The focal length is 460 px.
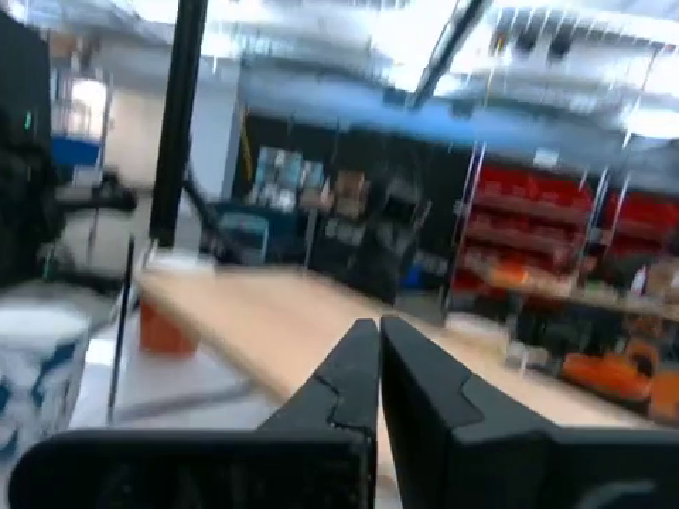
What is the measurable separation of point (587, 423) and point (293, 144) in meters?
3.910

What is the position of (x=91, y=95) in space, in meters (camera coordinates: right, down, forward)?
(-1.974, -1.264, 3.574)

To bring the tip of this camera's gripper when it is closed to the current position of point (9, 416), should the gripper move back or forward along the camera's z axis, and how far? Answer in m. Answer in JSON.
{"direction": "forward", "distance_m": 0.212}

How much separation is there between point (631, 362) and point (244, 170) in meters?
3.016

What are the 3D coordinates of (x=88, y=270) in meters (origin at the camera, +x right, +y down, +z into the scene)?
(-0.454, 0.029, 0.812)

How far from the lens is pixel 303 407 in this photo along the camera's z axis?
0.064m

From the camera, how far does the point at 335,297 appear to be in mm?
442

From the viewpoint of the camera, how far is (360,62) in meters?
3.871

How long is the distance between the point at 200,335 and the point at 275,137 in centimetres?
385.6

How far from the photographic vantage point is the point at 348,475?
0.036m

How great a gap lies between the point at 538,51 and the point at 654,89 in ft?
3.146

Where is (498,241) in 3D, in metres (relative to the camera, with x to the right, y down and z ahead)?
(1.312, -0.111, 3.827)

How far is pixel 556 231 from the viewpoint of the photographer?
379.9 centimetres

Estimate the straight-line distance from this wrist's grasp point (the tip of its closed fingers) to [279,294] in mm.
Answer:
311

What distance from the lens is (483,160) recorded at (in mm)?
3791

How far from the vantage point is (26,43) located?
8.258ft

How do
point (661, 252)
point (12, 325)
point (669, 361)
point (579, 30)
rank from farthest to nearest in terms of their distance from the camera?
1. point (661, 252)
2. point (579, 30)
3. point (669, 361)
4. point (12, 325)

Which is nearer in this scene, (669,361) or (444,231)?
(669,361)

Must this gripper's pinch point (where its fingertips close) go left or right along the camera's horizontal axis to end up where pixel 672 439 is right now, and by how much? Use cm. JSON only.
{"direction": "right", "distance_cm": 1.8}

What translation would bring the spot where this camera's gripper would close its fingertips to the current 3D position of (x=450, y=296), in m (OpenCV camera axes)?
(0.989, 0.357, 4.052)

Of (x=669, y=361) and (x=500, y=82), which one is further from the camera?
(x=500, y=82)

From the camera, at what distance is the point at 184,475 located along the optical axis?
36mm

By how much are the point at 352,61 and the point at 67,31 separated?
7.488 feet

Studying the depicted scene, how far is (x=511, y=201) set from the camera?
379.6 cm

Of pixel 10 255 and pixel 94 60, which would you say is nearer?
pixel 10 255

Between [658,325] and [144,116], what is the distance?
394.8 centimetres

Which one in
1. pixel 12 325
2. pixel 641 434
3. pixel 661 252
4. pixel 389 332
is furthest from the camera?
pixel 661 252
